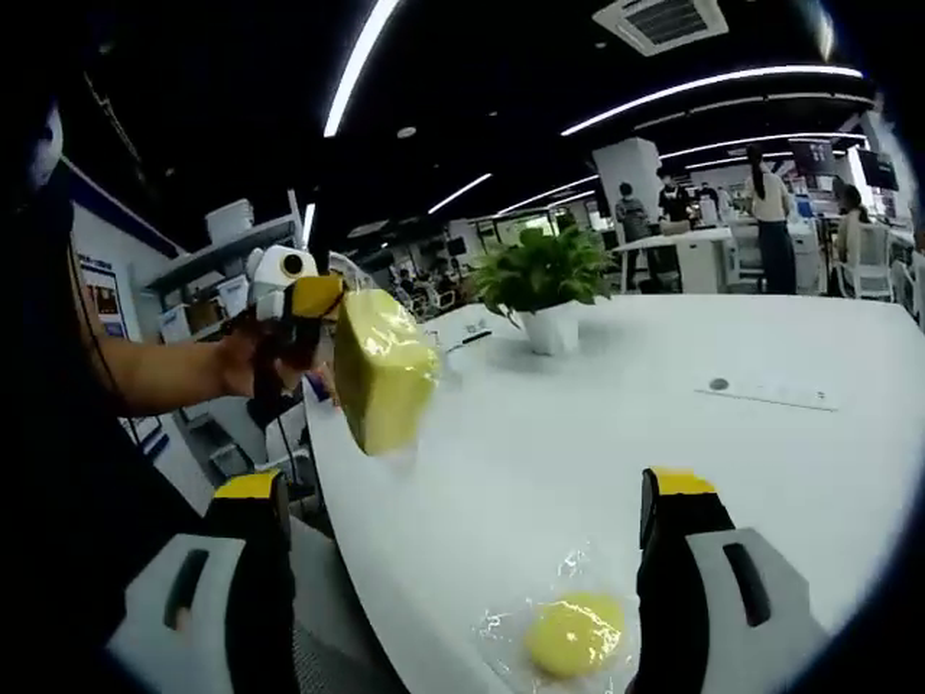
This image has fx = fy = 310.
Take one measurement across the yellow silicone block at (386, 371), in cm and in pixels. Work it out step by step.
True size ≈ 9.8 cm
Edge pixels: (386, 292), (386, 453)
Size in the image = 453 - 292 = 161 px
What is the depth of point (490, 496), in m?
0.373
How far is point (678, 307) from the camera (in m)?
0.774
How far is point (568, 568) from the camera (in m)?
0.228
